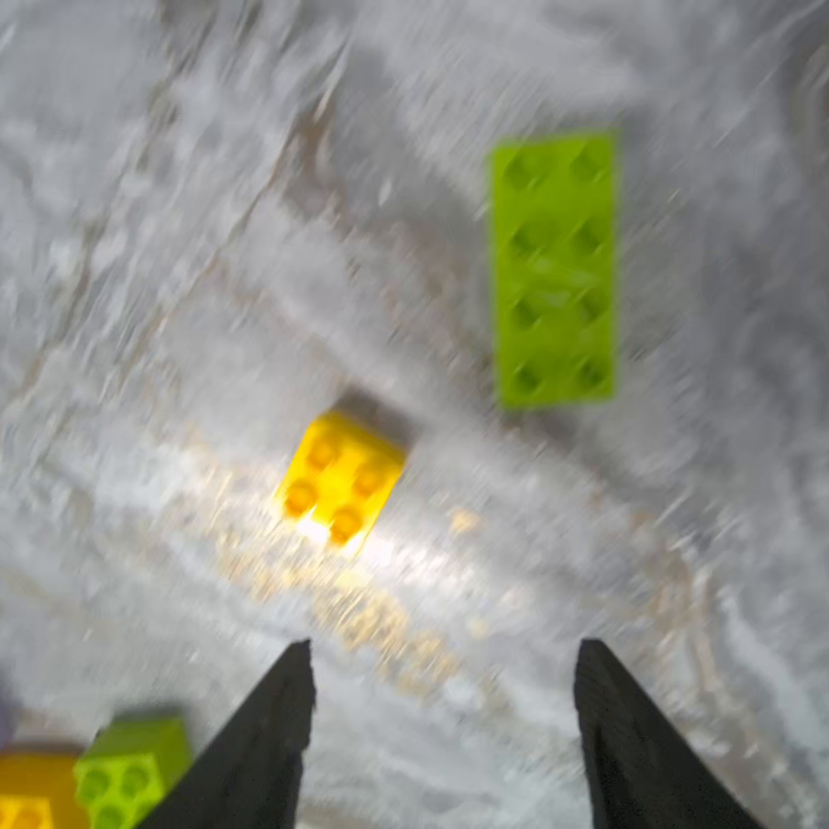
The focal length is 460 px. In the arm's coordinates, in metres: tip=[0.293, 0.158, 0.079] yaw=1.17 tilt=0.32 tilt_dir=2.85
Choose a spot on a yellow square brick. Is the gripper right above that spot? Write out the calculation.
Yellow square brick: at (20, 792)
Spot straight below the gripper: (460, 525)
Offset right in the image ≈ -0.174 m
Offset up in the image ≈ -0.106 m
Image right, in the arm's axes = (cos(yaw), sin(yaw)) = (cos(1.17), sin(1.17)) = (0.390, 0.921)
Image up, in the arm's axes = (-sin(yaw), cos(yaw)) = (-0.921, 0.390)
Move = offset right · image right + offset up · image up = -0.174 · (0.390, 0.921) + (-0.106) · (-0.921, 0.390) = (0.030, -0.202) m
New position = tip + move = (0.293, 0.158) + (0.030, -0.202) = (0.323, -0.044) m
Distance to move = √(0.030² + (-0.202)²) = 0.204 m
Lined up (within 0.02 m)? 0.204 ≥ 0.02, so no
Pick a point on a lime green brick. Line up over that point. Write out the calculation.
Lime green brick: at (554, 179)
Spot straight below the gripper: (460, 525)
Offset right in the image ≈ 0.027 m
Offset up in the image ≈ 0.106 m
Image right, in the arm's axes = (cos(yaw), sin(yaw)) = (cos(1.17), sin(1.17)) = (0.390, 0.921)
Image up, in the arm's axes = (-sin(yaw), cos(yaw)) = (-0.921, 0.390)
Move = offset right · image right + offset up · image up = 0.027 · (0.390, 0.921) + 0.106 · (-0.921, 0.390) = (-0.087, 0.066) m
New position = tip + move = (0.293, 0.158) + (-0.087, 0.066) = (0.206, 0.224) m
Distance to move = √((-0.087)² + 0.066²) = 0.109 m
Lined up before the move (within 0.02 m)? 0.109 ≥ 0.02, so no
